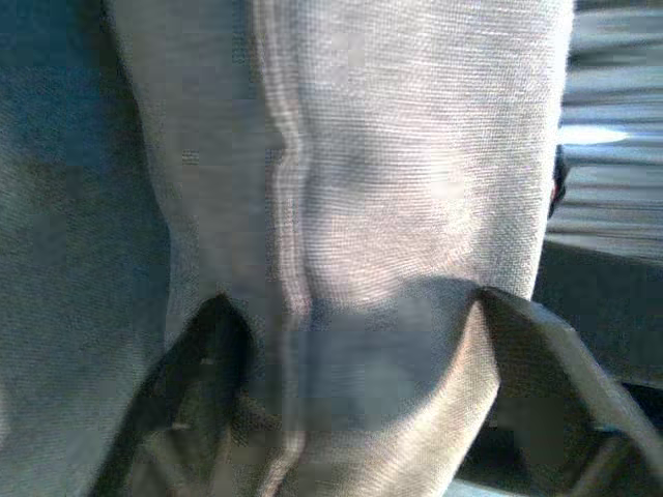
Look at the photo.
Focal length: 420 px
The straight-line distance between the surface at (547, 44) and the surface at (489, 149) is 2.5 centimetres.
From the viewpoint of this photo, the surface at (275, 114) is 6.3 centimetres away.
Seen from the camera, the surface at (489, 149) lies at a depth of 9.8 centimetres.
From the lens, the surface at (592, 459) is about 6.6 centimetres away.
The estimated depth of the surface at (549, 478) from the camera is 7.4 centimetres.
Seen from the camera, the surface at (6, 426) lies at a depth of 9.2 centimetres.
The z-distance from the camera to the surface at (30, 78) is 8.0 centimetres.
